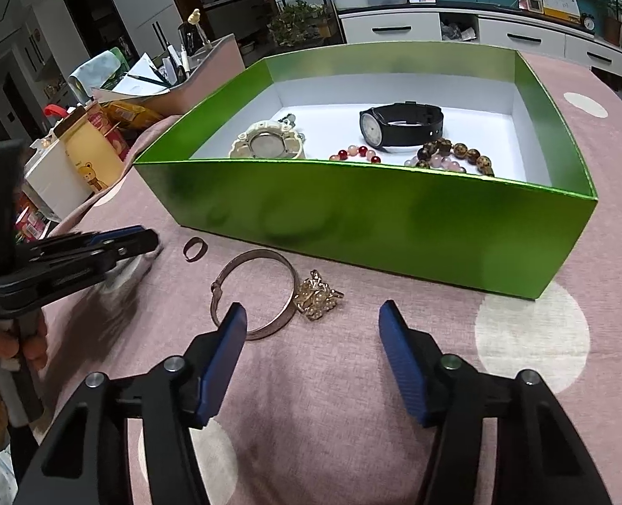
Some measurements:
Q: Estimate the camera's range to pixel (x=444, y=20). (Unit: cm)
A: 112.9 centimetres
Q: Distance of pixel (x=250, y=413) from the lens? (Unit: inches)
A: 5.0 inches
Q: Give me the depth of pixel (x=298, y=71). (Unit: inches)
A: 10.7 inches
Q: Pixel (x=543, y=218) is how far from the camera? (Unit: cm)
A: 7.9 centimetres
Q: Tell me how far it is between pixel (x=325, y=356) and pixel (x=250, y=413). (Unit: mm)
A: 49 millimetres
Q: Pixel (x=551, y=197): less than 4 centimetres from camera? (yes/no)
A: No
